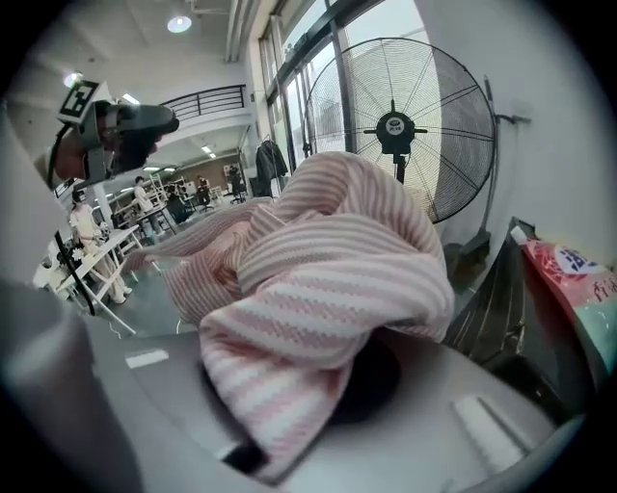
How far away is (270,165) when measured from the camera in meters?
2.636

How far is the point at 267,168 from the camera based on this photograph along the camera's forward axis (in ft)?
8.726

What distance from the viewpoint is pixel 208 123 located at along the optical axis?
2.937 meters

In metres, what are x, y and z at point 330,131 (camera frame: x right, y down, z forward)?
(0.320, -1.342, 1.513)

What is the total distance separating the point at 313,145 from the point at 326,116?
0.476 metres

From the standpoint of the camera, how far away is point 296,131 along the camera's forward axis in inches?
84.86

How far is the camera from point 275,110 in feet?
8.338

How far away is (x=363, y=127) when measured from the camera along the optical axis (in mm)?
1081

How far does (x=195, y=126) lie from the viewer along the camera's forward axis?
9.182 ft

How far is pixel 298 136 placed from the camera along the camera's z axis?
2173 mm

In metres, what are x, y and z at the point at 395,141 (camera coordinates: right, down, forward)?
(0.356, -0.390, 0.443)

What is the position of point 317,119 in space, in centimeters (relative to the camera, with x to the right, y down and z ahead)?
(18.5, -163.0, 161.2)

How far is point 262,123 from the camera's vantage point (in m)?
2.847
